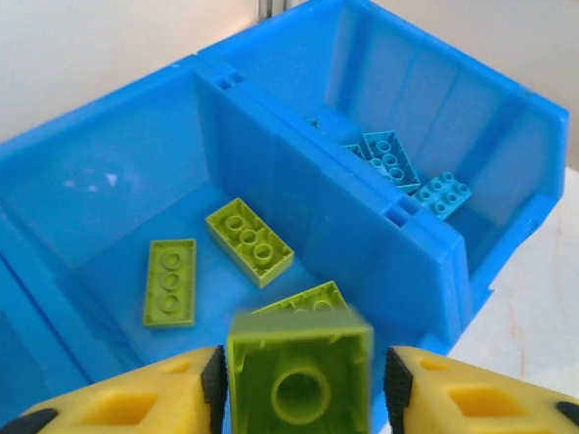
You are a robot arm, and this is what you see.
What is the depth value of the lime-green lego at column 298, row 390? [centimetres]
9.1
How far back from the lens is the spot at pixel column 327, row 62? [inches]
13.6
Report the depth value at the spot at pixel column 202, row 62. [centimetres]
25.0
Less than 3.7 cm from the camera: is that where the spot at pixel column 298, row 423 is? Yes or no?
No
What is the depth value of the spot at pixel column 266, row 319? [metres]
0.095
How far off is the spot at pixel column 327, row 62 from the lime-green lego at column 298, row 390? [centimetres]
31.3
